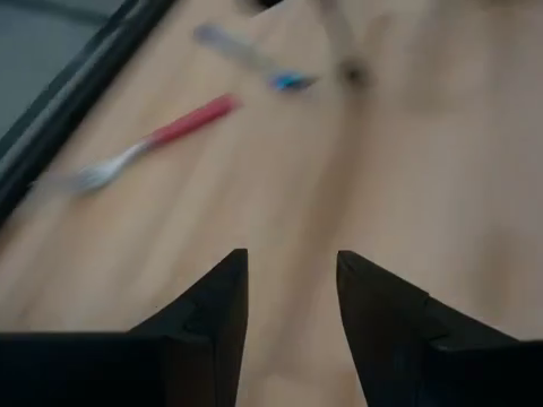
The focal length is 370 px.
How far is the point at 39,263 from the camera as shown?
0.960 ft

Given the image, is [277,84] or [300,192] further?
[277,84]

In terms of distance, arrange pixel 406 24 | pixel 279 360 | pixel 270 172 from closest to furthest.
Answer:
pixel 279 360 → pixel 270 172 → pixel 406 24

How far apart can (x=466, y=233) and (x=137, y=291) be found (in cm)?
26.5

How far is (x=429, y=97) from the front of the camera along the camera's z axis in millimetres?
371

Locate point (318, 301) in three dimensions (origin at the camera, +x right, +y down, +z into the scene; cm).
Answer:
(3.5, 7.3, 27.3)

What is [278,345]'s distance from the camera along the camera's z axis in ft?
0.85

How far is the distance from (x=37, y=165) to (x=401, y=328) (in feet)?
1.17

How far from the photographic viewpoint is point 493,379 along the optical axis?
0.05 meters

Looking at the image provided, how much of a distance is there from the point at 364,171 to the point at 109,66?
0.29m

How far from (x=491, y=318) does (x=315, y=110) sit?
0.771 ft

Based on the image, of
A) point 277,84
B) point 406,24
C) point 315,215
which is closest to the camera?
point 315,215

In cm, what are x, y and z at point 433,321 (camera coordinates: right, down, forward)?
(2.9, 2.1, 6.6)

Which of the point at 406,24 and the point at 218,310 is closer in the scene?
the point at 218,310

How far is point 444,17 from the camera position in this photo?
43.5cm

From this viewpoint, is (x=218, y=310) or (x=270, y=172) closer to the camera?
(x=218, y=310)

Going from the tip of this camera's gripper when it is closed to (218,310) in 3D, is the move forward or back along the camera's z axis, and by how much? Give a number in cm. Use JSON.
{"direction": "back", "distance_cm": 4.2}

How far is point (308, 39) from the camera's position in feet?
1.39

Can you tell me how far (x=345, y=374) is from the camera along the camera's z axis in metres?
0.25

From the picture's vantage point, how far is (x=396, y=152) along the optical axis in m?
0.34

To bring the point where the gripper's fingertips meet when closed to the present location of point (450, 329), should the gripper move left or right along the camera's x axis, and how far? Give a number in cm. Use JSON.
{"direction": "right", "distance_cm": 2.2}

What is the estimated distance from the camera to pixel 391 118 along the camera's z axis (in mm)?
359

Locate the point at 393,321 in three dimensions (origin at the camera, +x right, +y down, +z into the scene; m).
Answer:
(0.024, 0.023, 0.072)

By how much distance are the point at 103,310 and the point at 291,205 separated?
0.17 m

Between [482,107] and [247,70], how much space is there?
0.798 ft

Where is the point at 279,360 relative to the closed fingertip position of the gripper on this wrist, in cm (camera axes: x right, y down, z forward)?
(-0.3, 8.9, 14.3)

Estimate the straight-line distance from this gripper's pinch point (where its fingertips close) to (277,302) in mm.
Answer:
172
